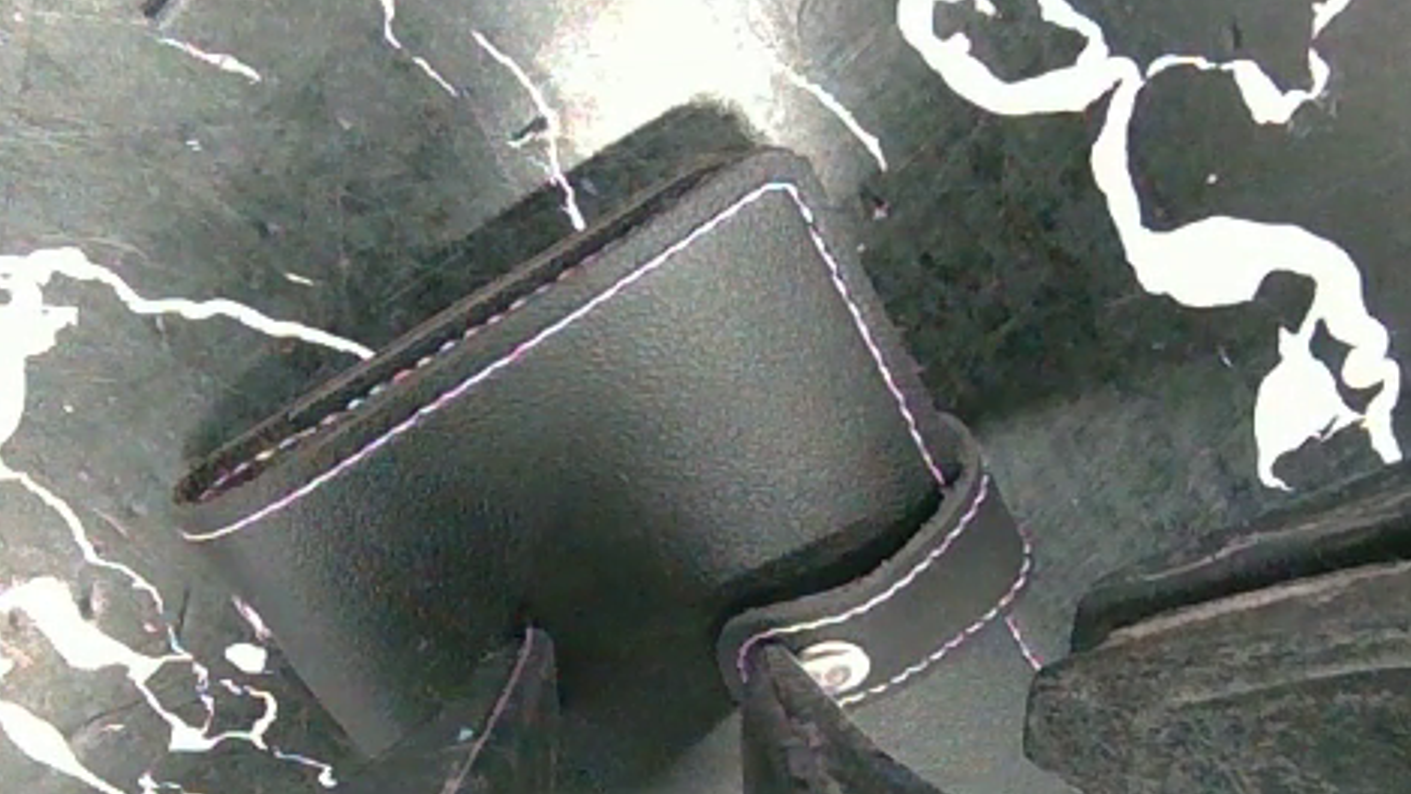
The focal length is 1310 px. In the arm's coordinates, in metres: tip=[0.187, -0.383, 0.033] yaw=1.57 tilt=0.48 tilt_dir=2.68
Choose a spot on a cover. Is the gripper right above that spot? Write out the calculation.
Cover: at (582, 428)
Where the gripper would land: (632, 639)
Offset right in the image ≈ -0.006 m
Offset up in the image ≈ 0.027 m
Image right, in the arm's axes = (cos(yaw), sin(yaw)) = (cos(1.57), sin(1.57)) = (0.001, 1.000)
Image up, in the arm's axes = (-sin(yaw), cos(yaw)) = (-1.000, 0.001)
Move = offset right × image right + offset up × image up = -0.006 × (0.001, 1.000) + 0.027 × (-1.000, 0.001) = (-0.027, -0.006) m
New position = tip + move = (0.187, -0.383) + (-0.027, -0.006) = (0.160, -0.389) m
Distance to move = √((-0.027)² + (-0.006)²) = 0.028 m
Lined up (within 0.02 m)? 0.028 ≥ 0.02, so no
